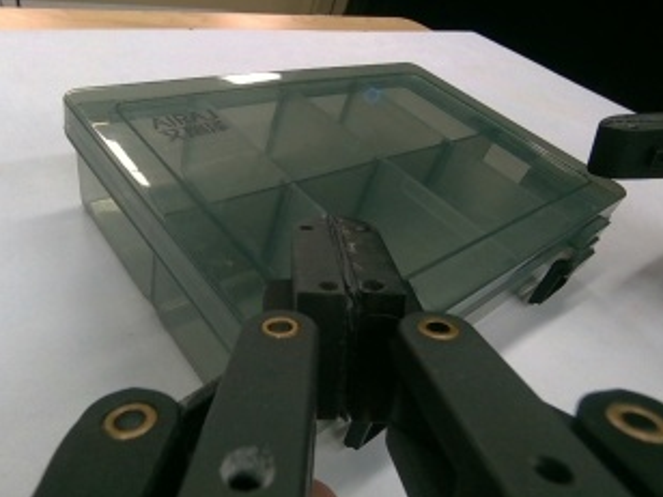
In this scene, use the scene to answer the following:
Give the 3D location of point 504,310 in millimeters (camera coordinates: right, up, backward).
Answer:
(73, -27, -208)

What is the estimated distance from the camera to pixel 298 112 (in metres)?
0.211

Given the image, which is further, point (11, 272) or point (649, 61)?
point (649, 61)

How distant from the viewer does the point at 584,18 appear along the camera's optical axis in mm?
974

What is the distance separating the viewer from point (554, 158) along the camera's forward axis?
0.225 metres

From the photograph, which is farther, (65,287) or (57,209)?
(57,209)

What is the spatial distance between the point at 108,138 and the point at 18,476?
0.324ft

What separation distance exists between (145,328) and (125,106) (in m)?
0.081

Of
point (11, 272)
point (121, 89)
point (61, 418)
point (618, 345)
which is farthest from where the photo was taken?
point (618, 345)

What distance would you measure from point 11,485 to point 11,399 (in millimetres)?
23

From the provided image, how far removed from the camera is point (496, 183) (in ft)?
0.703

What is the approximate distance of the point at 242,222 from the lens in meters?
0.133

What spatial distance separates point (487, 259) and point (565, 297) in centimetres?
10.1

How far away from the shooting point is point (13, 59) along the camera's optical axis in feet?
0.814

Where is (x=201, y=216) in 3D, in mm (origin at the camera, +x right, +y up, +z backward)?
(-37, 9, -131)

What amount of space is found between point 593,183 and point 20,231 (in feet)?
0.781

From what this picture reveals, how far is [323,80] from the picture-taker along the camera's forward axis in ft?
0.756

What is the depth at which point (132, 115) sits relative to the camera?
16.2 centimetres

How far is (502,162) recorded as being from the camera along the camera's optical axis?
0.754ft

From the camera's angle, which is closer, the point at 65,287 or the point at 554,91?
the point at 65,287

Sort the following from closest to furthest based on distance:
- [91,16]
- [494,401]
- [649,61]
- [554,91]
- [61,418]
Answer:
[494,401], [61,418], [91,16], [554,91], [649,61]

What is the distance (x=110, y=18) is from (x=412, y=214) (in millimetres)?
354

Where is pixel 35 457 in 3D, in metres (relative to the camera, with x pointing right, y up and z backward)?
(-0.074, -0.053, -0.110)
